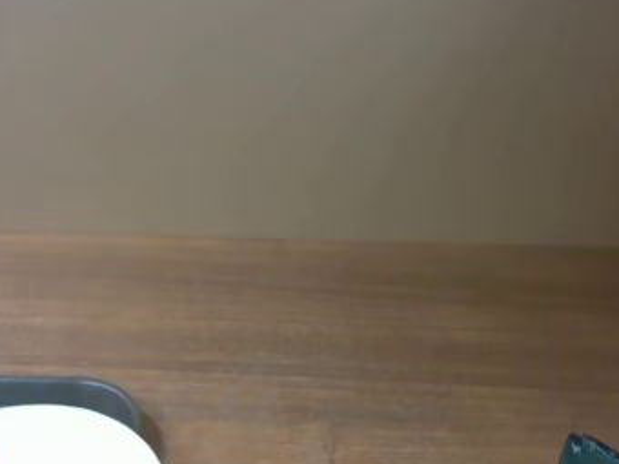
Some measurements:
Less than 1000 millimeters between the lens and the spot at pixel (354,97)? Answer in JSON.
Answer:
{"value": true}
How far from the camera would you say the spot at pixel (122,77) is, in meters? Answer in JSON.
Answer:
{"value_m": 0.556}
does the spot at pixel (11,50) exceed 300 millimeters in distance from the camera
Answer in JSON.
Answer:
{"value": true}
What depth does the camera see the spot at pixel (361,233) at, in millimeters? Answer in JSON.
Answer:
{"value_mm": 645}
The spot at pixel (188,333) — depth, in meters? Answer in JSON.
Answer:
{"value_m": 0.456}
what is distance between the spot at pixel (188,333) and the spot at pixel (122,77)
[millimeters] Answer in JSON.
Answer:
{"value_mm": 262}
